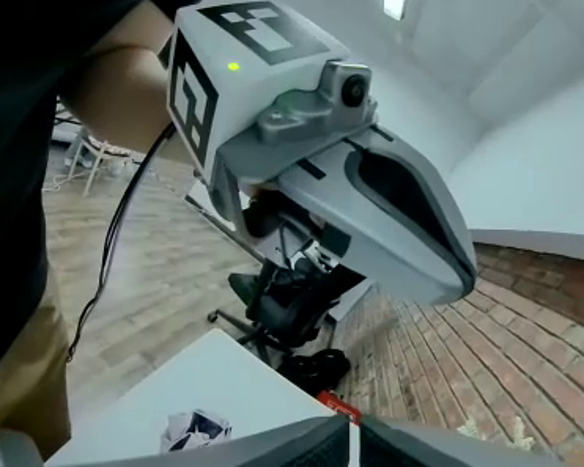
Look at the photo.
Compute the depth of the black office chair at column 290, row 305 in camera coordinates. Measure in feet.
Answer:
4.0 ft
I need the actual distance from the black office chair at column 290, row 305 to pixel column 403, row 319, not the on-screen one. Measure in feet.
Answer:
2.0 ft
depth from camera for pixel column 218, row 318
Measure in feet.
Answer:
5.5 ft
